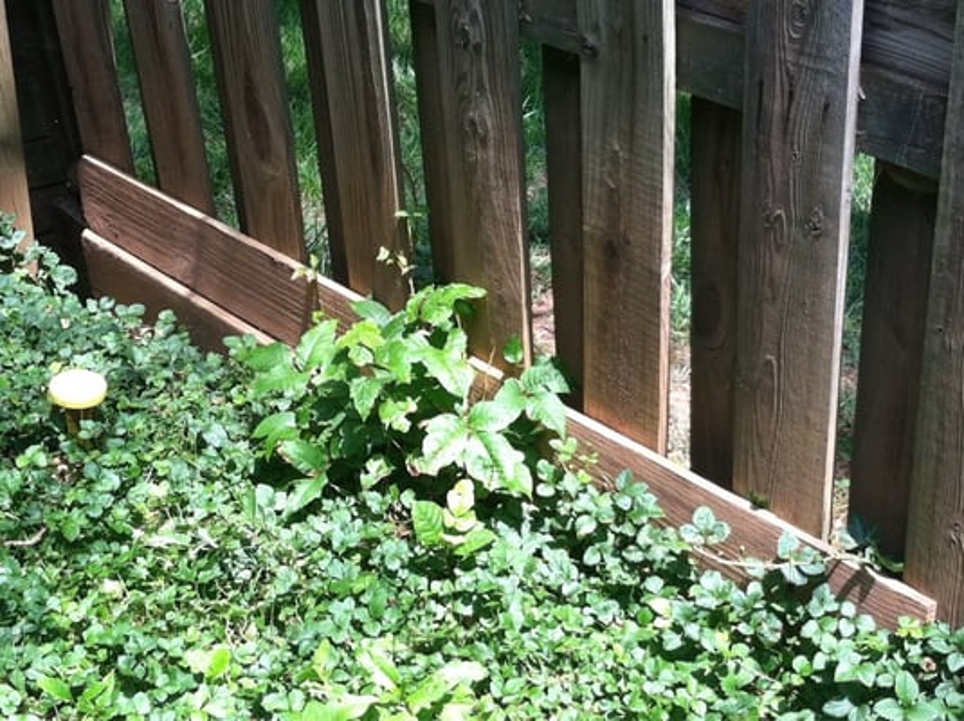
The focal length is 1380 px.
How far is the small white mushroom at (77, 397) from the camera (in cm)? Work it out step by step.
Opposite edges: (105, 378), (66, 425)
True span ≈ 14.9 cm
Apparent span = √((105 − 66)² + (425 − 378)²) = 61 px
Depth = focal length × true span ÷ apparent span = 1380 × 14.9 ÷ 61 = 337.1 cm
